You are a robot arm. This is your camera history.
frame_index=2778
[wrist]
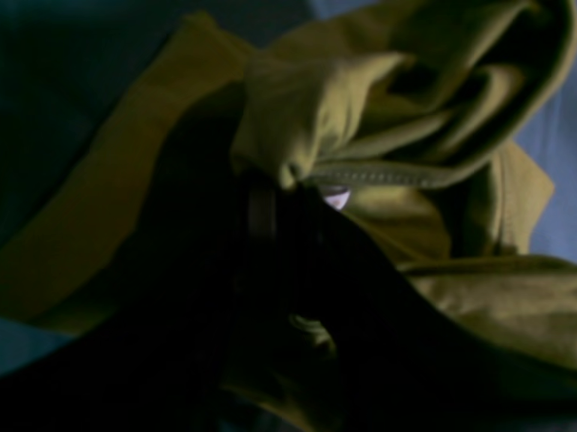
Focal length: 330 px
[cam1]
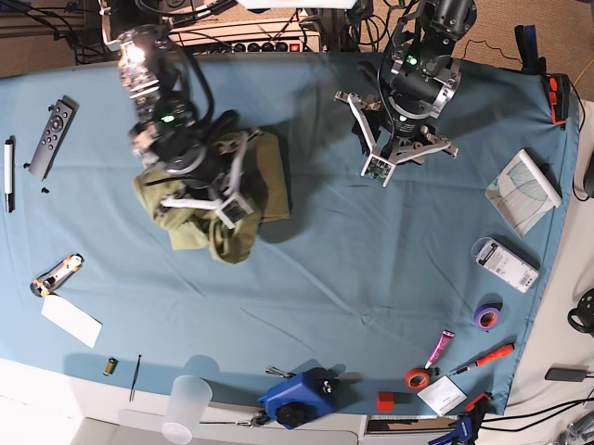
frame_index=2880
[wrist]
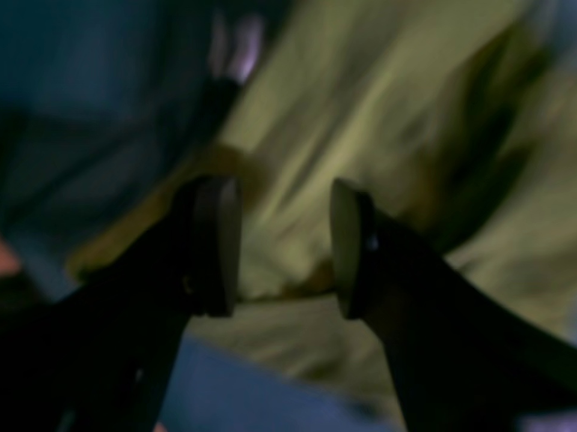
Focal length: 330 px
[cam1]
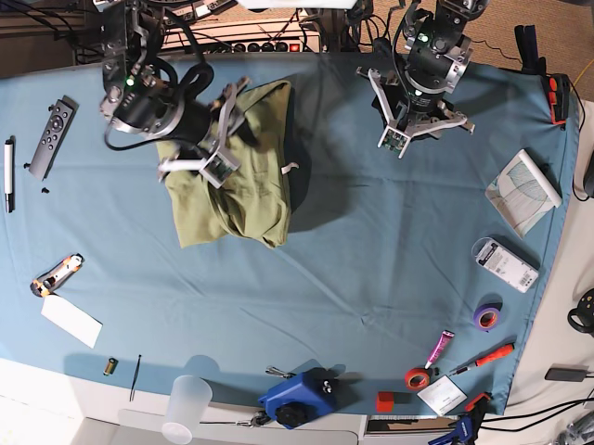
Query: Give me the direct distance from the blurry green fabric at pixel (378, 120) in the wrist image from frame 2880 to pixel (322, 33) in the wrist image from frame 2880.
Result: 52 millimetres
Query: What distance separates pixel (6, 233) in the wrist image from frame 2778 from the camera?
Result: 128 millimetres
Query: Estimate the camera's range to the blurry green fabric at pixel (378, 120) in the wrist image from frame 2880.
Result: 168 millimetres
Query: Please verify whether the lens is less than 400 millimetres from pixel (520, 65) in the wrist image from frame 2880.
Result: yes
